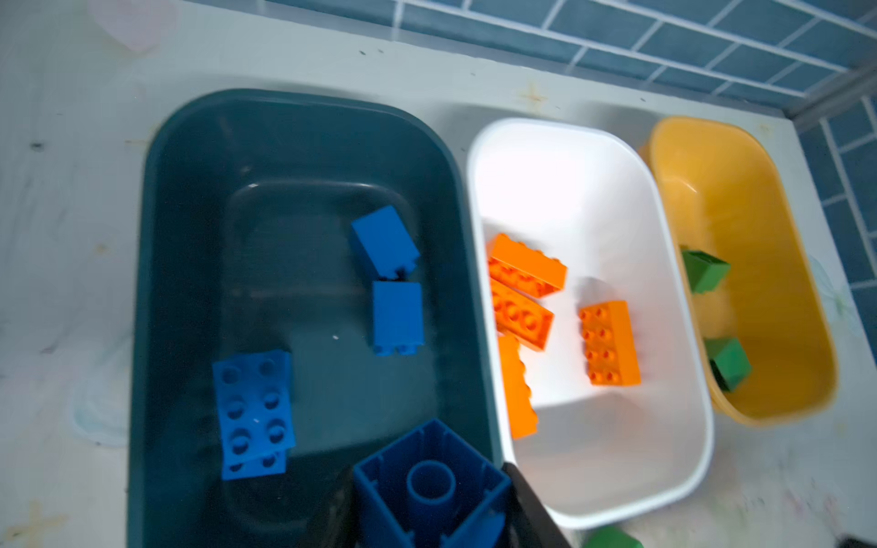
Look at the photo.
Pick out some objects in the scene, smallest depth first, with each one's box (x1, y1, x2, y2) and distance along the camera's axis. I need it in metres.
orange toy brick: [498, 336, 538, 439]; 0.208 m
dark teal plastic bin: [128, 90, 501, 548]; 0.215 m
orange toy brick: [487, 234, 567, 298]; 0.230 m
orange toy brick: [491, 279, 554, 351]; 0.243 m
orange toy brick: [580, 301, 641, 386]; 0.243 m
green toy brick: [704, 338, 751, 391]; 0.272 m
white plastic bin: [468, 119, 713, 528]; 0.281 m
green toy brick: [682, 250, 730, 294]; 0.296 m
yellow plastic bin: [640, 117, 837, 426]; 0.313 m

